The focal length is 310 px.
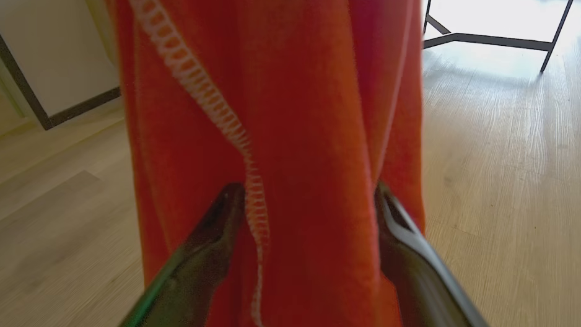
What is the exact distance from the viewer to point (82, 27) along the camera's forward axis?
115.7cm

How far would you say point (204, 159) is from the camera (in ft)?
0.352

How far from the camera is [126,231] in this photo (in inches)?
30.72

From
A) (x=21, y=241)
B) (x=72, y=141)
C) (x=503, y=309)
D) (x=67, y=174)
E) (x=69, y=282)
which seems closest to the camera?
(x=503, y=309)

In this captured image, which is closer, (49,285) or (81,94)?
(49,285)

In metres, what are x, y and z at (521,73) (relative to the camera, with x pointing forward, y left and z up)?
(1.231, -0.991, 0.385)

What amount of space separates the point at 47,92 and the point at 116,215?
2.277 feet

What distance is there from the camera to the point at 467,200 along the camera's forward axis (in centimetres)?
74.4

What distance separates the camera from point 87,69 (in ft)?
4.023

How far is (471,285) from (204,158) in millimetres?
648

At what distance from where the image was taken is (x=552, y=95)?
1.076m

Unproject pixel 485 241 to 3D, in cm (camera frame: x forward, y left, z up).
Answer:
(65.5, -42.4, -16.9)

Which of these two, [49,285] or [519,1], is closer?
[49,285]

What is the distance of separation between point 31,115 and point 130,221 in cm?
77.0

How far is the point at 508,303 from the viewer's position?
55.3 cm

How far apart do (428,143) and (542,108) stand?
0.489 metres

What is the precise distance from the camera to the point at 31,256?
0.743m

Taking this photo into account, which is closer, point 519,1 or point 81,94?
point 81,94

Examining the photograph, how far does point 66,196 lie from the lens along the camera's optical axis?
89.8 cm

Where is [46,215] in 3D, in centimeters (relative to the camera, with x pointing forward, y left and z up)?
(84.5, 65.8, -13.9)

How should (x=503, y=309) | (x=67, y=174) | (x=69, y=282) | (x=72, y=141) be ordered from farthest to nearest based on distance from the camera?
(x=72, y=141), (x=67, y=174), (x=69, y=282), (x=503, y=309)

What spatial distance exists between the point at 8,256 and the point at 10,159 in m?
0.501

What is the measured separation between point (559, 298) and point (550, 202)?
26.4 centimetres
